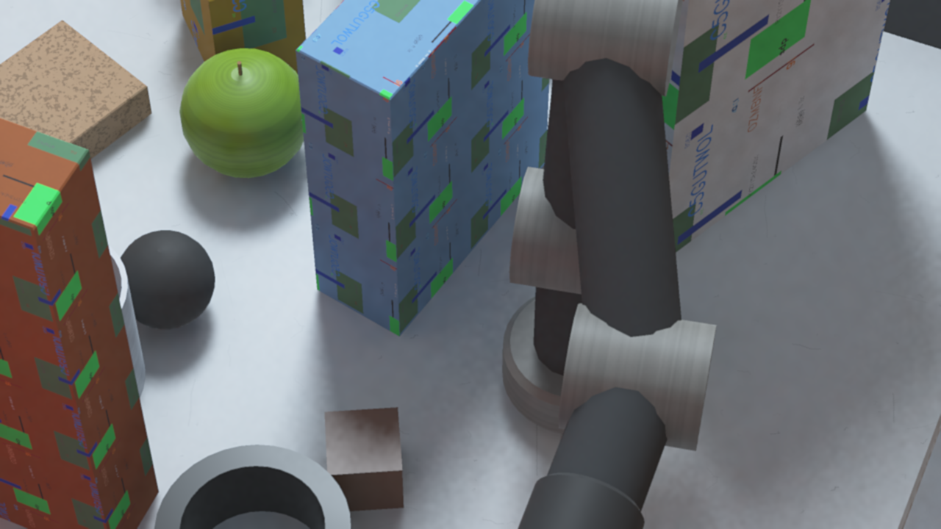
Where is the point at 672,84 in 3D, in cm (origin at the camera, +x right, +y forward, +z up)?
(10.8, 126.8, 9.6)

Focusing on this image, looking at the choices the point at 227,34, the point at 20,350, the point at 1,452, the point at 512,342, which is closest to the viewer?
the point at 20,350

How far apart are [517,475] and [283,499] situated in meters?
0.131

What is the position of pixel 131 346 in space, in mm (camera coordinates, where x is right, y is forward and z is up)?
(-186, 1303, -45)

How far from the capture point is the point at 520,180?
1.417 meters

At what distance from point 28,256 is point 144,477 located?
0.250 metres

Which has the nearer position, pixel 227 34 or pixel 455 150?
pixel 455 150

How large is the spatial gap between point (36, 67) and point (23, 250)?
0.418 m

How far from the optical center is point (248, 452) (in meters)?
1.264

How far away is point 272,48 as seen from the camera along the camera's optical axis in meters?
1.454

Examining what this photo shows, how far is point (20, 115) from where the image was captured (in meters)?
1.427

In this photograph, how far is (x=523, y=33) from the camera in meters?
1.307

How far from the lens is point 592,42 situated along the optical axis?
1137 millimetres

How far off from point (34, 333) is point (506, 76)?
0.333 m

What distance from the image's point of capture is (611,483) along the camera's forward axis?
1.107 metres

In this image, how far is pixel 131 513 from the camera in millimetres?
1275

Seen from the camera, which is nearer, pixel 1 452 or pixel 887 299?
pixel 1 452
